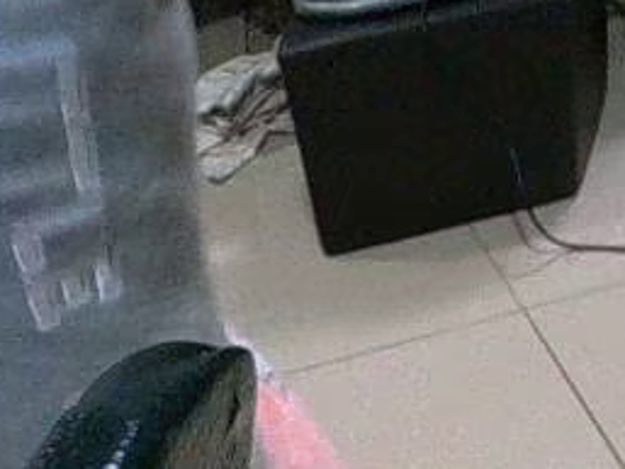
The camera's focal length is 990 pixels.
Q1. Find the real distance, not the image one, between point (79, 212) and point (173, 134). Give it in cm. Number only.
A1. 2.7

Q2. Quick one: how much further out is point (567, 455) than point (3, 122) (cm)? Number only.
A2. 73.1

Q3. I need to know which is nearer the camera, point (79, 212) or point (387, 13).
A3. point (79, 212)

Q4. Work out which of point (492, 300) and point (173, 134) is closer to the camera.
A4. point (173, 134)

